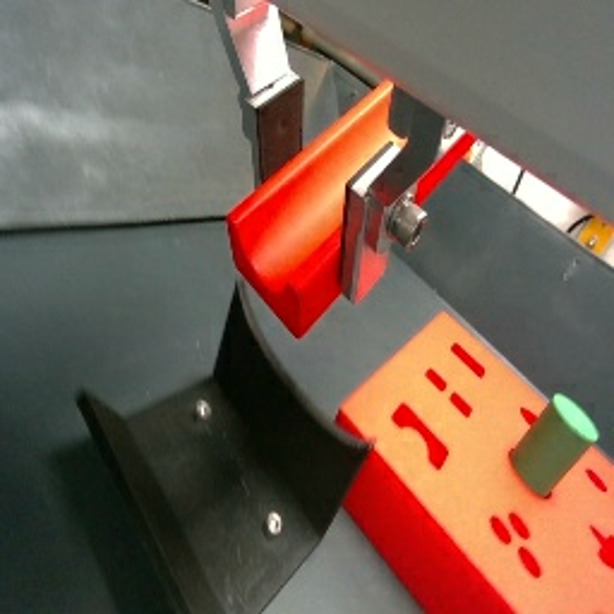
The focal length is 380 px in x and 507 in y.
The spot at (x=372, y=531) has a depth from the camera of 25.4 centimeters.
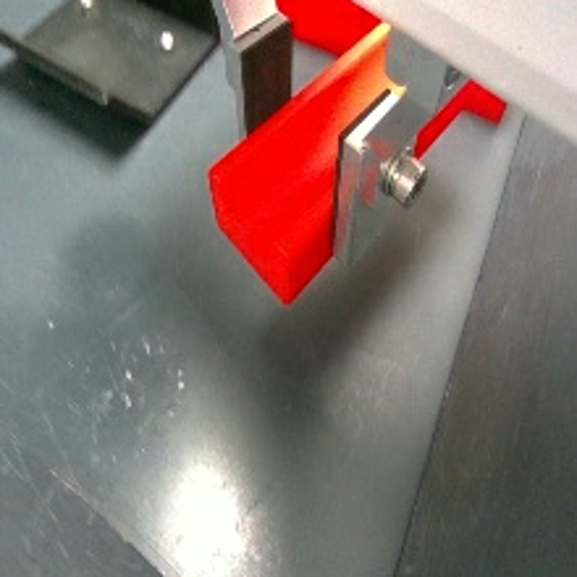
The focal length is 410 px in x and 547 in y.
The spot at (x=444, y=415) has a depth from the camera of 17.6 centimeters.
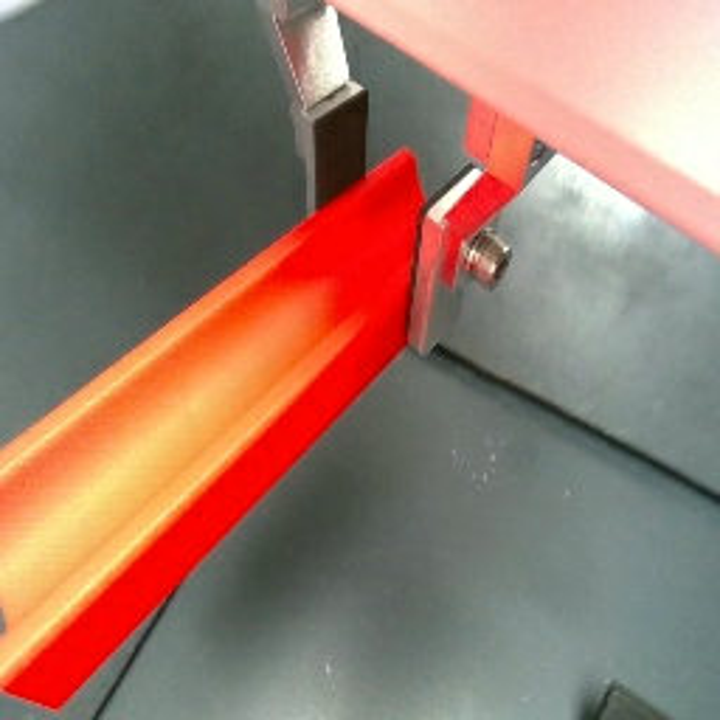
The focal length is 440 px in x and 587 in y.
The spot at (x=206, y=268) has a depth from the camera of 26.2 centimeters.
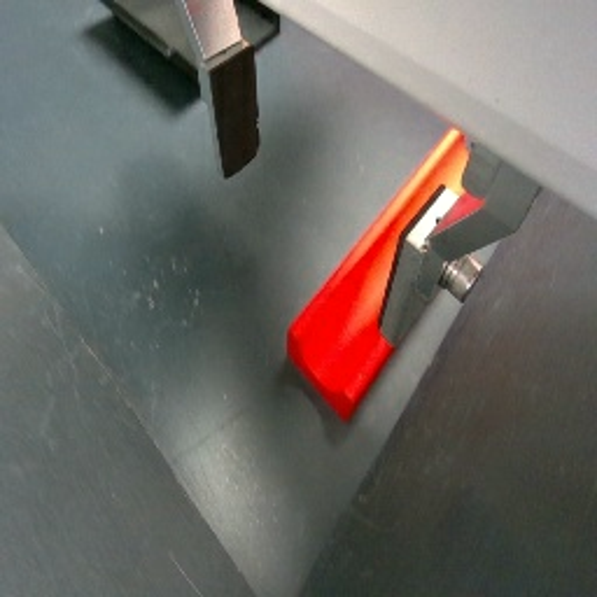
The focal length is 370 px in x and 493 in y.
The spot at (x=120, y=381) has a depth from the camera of 17.7 centimeters.
